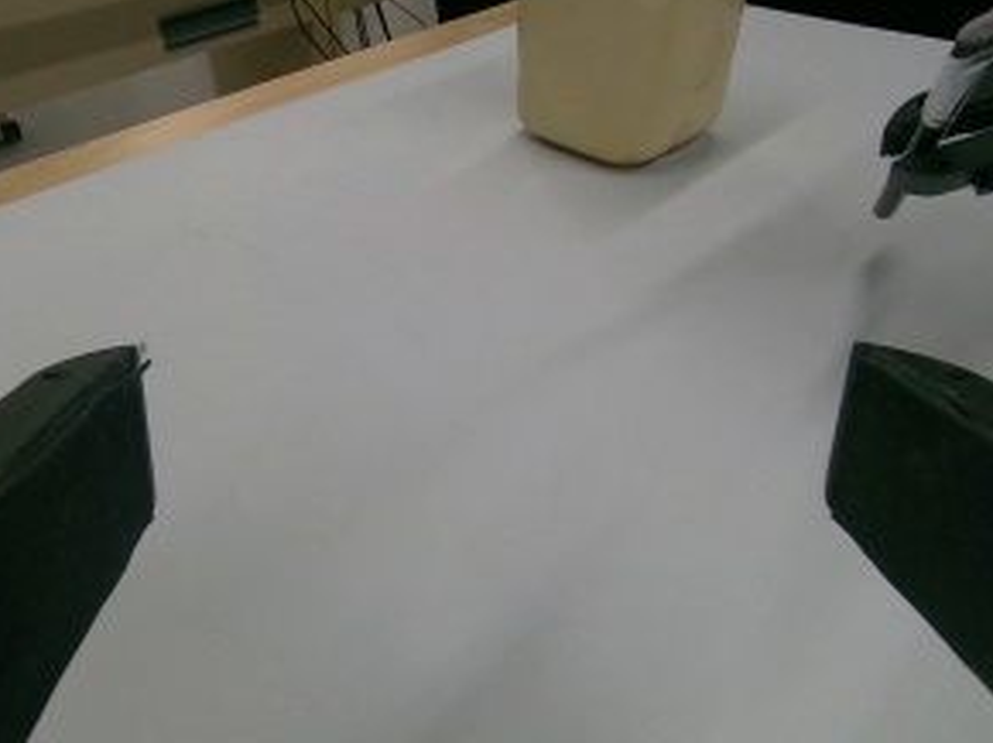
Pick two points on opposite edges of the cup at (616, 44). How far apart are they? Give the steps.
Real span ≈ 9.7 cm
Endpoints: (518, 44), (734, 44)
Span in the image = 734 - 518 = 216 px
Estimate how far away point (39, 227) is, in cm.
33.7
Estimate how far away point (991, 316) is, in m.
0.250
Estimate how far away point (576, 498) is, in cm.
20.1
